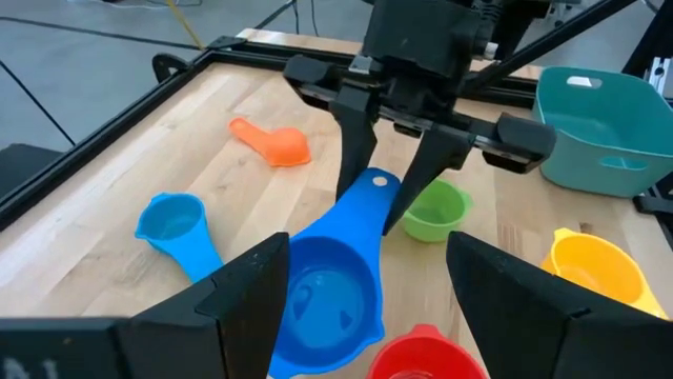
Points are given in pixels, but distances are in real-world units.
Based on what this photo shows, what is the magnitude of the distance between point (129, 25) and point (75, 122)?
1.612m

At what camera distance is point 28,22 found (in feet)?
10.316

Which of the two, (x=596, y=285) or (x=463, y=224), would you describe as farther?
(x=463, y=224)

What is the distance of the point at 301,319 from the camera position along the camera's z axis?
0.207 metres

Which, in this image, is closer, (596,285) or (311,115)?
(596,285)

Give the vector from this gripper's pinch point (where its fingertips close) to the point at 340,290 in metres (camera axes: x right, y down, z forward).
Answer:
(-0.010, 0.044, 0.110)

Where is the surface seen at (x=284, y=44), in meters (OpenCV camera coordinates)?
(-0.118, -0.316, 0.727)

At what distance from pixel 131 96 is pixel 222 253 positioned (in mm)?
2379

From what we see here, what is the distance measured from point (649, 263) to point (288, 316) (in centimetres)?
39.3

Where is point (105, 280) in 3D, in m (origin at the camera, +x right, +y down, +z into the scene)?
(-0.235, 0.088, 0.339)

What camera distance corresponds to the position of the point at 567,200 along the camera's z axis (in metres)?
0.425

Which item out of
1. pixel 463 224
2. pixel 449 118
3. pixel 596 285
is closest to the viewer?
pixel 449 118

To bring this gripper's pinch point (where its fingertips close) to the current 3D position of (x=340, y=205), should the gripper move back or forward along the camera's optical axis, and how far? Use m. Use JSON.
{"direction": "forward", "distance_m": 0.120}

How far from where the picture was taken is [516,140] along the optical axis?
0.646 feet

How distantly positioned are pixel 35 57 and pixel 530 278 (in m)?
3.689

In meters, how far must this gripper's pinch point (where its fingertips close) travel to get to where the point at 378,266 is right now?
0.099

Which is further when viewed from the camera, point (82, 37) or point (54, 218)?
point (82, 37)

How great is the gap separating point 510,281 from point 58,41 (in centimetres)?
390.5

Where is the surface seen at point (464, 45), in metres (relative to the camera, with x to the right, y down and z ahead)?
(0.063, -0.073, 0.170)

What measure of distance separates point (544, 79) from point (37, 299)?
0.691 metres

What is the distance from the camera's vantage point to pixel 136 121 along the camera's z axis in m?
0.530

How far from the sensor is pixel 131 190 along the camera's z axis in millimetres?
430

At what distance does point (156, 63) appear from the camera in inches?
25.14

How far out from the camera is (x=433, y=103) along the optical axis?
0.219 meters

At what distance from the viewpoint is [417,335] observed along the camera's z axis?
253 mm

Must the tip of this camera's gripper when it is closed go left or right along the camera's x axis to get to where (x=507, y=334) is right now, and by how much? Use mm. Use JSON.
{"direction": "right", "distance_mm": 28}

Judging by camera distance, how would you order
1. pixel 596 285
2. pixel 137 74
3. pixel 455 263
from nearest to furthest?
pixel 455 263 < pixel 596 285 < pixel 137 74
